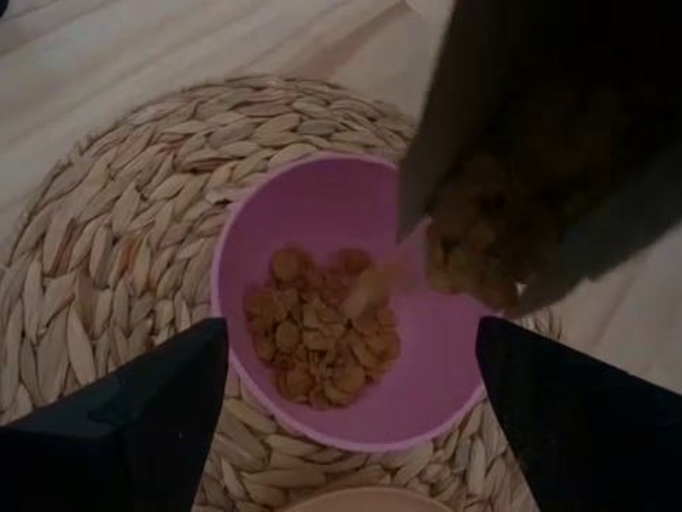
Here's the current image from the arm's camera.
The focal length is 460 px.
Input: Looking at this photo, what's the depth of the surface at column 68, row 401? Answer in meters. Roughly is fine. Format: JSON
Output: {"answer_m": 0.06}
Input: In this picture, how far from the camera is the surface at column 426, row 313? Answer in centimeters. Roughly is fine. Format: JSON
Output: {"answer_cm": 27}
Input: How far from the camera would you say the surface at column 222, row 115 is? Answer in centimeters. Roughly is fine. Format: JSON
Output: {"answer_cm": 32}
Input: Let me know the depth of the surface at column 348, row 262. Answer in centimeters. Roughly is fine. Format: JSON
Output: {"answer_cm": 27}
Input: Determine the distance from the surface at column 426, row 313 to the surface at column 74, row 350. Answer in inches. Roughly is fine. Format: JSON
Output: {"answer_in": 8}
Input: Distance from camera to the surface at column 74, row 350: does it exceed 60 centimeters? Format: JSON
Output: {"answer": false}
